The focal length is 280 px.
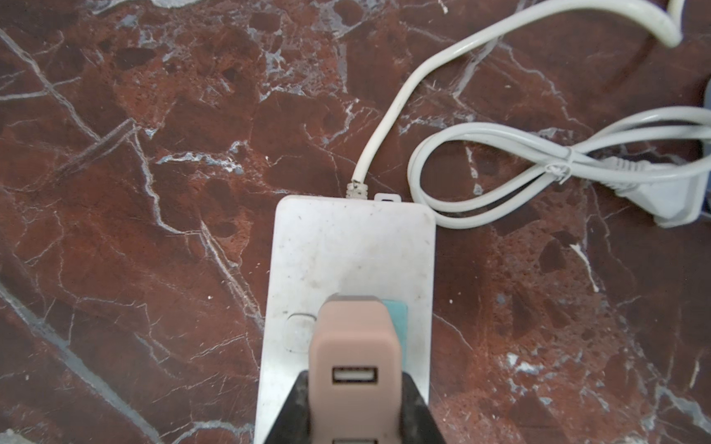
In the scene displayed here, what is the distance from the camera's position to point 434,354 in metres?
0.155

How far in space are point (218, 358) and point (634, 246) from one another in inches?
9.52

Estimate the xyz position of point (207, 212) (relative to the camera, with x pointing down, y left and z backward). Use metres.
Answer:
(-0.005, 0.091, -0.169)

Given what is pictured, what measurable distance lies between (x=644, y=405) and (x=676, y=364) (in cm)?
2.7

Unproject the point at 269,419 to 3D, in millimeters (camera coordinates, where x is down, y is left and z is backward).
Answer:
(84, 39, -126)

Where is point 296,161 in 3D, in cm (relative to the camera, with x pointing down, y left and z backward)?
(-3.4, 3.6, -17.1)

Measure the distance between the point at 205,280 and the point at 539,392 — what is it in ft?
0.642

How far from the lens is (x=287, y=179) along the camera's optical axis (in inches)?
6.68

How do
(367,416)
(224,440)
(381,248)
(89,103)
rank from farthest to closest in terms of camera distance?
1. (89,103)
2. (224,440)
3. (381,248)
4. (367,416)

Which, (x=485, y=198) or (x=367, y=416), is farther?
(x=485, y=198)

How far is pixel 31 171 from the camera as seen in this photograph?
0.177 meters

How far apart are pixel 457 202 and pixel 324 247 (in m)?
0.081

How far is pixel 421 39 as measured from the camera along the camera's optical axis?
0.177m

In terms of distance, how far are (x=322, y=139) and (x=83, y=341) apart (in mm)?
182

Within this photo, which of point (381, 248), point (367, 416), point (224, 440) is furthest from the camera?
point (224, 440)

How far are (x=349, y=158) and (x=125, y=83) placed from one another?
155 millimetres

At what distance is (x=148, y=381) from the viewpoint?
15.9 centimetres

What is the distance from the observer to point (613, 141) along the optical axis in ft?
0.499

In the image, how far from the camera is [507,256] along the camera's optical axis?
0.525 feet

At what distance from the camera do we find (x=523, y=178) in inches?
6.24

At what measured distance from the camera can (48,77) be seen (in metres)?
0.184

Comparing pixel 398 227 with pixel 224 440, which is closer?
pixel 398 227

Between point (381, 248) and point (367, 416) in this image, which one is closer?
point (367, 416)
